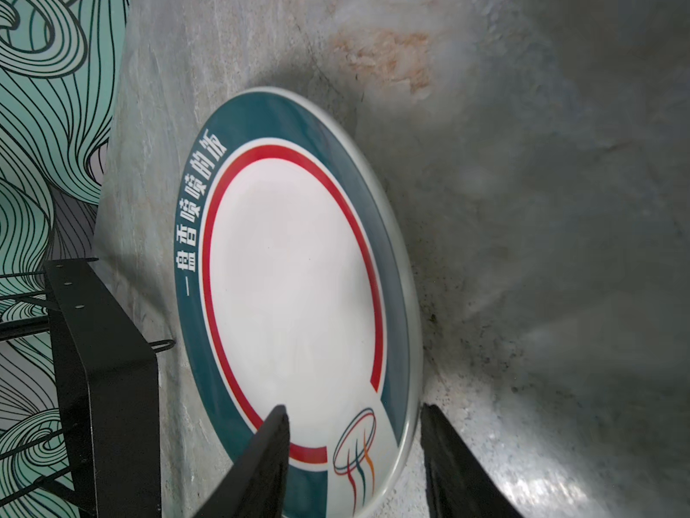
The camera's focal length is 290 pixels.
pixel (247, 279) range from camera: 18.7 cm
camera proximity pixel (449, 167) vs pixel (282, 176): Pixel (449, 167)
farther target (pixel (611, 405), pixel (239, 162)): Pixel (239, 162)
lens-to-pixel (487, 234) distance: 10.2 cm
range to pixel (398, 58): 11.7 cm
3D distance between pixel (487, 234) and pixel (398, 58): 7.5 cm
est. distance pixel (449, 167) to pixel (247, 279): 13.6 cm
